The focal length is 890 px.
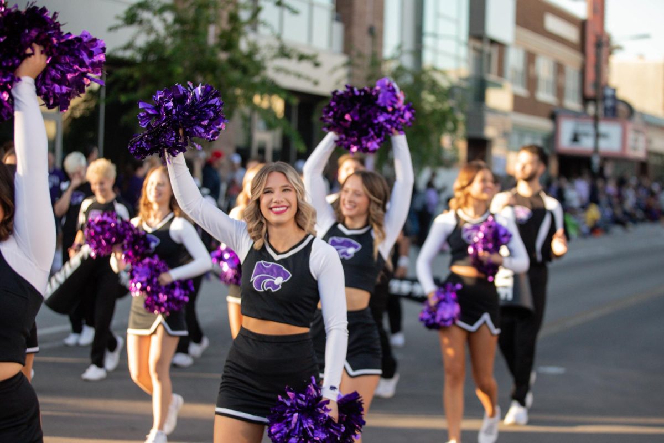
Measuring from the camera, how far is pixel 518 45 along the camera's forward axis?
35.8 metres

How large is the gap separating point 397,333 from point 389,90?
477 cm

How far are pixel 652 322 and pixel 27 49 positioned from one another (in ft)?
33.4

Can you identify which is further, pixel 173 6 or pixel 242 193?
pixel 173 6

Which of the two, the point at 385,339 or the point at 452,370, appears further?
the point at 385,339

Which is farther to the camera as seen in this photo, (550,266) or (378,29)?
(378,29)

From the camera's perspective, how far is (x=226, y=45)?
12.9m

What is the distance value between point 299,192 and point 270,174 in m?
0.14

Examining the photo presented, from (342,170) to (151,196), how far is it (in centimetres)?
134

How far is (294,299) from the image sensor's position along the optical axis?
363 centimetres

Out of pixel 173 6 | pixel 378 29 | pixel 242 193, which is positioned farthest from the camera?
pixel 378 29

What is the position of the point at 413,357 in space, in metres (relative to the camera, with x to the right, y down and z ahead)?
(0.81, 1.35, 8.82)

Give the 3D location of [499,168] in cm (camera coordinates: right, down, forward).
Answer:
(617, -197, 3294)

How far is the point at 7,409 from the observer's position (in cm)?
283

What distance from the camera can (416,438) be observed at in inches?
234

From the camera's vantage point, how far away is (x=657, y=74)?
64.2 metres

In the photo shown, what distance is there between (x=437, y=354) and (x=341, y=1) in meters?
14.9

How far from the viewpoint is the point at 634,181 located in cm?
3578

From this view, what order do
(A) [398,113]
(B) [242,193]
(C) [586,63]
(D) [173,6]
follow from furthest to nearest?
(C) [586,63] → (D) [173,6] → (B) [242,193] → (A) [398,113]

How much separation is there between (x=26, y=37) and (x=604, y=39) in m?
44.3

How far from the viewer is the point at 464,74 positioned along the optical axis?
29.9 meters

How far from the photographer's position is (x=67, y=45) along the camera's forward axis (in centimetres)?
297

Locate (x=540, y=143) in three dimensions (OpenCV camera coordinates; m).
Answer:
(8.61, -3.24, 36.94)
